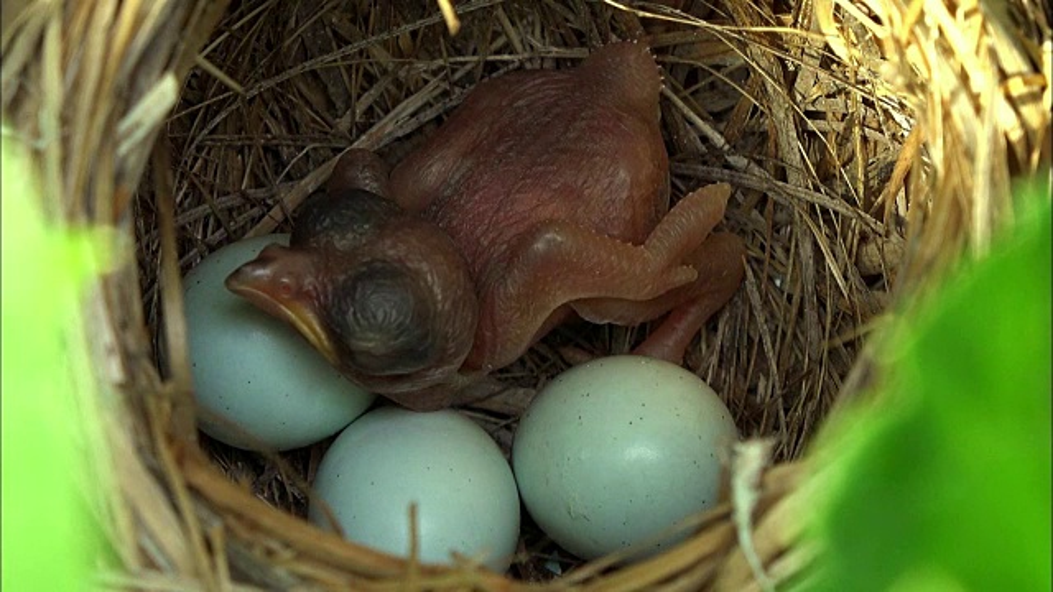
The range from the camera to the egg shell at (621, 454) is 12.6 cm.
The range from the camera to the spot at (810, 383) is 13.8 cm.
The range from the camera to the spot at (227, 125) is 14.3 cm.
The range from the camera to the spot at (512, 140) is 14.1 cm.
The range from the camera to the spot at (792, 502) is 10.4 cm.
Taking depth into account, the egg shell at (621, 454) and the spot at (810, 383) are 2.0 cm apart.
